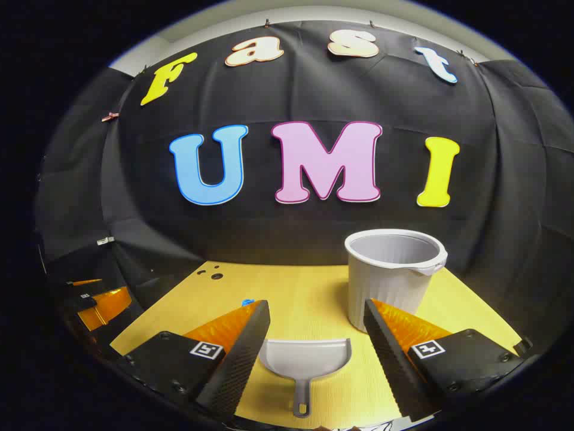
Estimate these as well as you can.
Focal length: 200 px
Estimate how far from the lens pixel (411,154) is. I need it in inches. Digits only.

20.9

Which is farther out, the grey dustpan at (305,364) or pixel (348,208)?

pixel (348,208)

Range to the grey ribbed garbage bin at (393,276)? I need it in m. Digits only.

0.287

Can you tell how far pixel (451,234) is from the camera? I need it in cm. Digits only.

60.2

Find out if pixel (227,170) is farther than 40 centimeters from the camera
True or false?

true

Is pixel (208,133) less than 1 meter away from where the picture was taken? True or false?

true

